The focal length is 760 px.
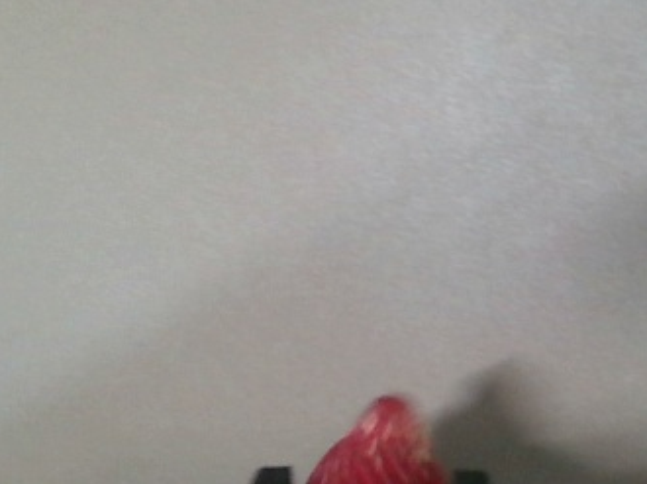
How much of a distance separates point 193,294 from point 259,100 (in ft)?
0.188

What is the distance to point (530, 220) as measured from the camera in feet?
0.529

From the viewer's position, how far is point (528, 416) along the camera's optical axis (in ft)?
0.550

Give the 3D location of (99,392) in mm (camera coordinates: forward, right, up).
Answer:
(239, -67, -46)

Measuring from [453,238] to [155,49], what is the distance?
9.8cm

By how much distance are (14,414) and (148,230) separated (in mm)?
89

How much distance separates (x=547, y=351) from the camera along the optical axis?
0.535 feet

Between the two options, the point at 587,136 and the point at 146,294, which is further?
the point at 146,294

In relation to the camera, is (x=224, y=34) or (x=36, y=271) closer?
(x=224, y=34)

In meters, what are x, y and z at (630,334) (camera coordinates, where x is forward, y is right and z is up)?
(0.153, 0.064, -0.019)

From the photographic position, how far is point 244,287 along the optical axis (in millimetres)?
205

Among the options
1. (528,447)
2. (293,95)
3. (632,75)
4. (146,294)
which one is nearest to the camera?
(632,75)

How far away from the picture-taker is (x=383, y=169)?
0.586 feet

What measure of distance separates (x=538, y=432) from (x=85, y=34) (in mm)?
163

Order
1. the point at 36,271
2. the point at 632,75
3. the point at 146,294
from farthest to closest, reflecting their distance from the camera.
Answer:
the point at 36,271 → the point at 146,294 → the point at 632,75

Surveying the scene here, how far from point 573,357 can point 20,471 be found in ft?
0.629

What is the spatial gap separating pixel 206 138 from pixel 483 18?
8.1 cm

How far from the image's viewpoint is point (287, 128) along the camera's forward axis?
0.628 feet

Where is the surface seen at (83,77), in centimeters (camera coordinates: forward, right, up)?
(22.5, -6.7, 4.7)

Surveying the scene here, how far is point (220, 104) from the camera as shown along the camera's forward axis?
0.660 feet

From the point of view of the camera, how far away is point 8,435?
0.869 feet

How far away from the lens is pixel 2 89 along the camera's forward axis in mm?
243

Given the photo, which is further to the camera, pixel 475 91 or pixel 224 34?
pixel 224 34
